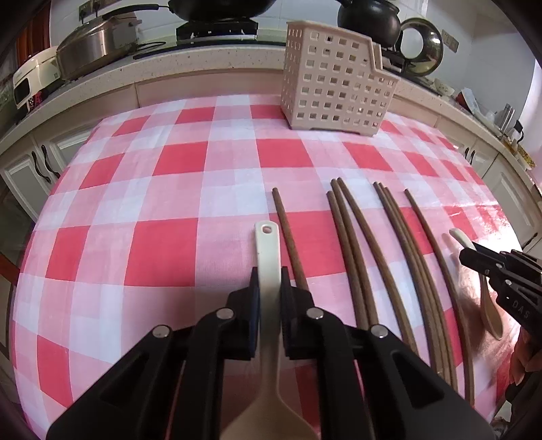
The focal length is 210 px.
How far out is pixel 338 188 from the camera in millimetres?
191

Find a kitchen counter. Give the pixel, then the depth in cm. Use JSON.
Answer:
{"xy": [210, 64], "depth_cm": 26.1}

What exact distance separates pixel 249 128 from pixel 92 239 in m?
0.22

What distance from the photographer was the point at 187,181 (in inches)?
7.26

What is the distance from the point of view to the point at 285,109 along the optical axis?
26.7cm

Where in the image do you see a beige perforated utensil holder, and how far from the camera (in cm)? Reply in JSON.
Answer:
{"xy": [335, 84], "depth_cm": 20.6}

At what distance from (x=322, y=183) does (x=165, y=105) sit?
31.5 cm

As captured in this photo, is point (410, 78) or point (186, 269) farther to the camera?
point (410, 78)

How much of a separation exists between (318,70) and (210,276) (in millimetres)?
238

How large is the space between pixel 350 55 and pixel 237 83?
0.21 metres

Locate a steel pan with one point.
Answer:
[91,44]

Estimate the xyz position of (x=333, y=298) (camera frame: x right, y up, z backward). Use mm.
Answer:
(43, -51, -131)

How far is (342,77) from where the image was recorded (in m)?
0.20

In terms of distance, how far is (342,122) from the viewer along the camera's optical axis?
0.25 meters

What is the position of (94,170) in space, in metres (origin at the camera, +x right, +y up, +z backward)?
(-0.225, 0.067, -0.190)

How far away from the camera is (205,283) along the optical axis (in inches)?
5.12

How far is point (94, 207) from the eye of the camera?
0.515 ft

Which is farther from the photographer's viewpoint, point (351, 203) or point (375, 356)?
point (351, 203)

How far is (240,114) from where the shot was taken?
0.28 meters
